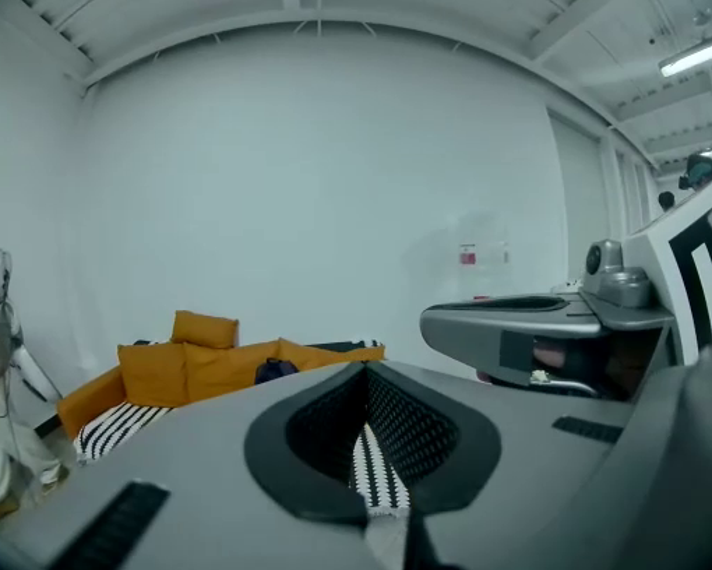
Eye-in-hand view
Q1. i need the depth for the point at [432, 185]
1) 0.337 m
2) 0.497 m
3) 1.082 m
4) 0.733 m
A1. 3) 1.082 m

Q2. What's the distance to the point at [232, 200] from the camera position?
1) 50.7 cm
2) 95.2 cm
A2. 2) 95.2 cm

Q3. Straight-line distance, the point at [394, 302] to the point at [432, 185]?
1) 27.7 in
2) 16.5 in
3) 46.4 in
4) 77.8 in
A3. 1) 27.7 in

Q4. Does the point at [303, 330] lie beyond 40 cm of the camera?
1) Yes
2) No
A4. 1) Yes

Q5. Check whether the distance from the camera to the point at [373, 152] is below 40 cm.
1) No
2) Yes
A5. 1) No

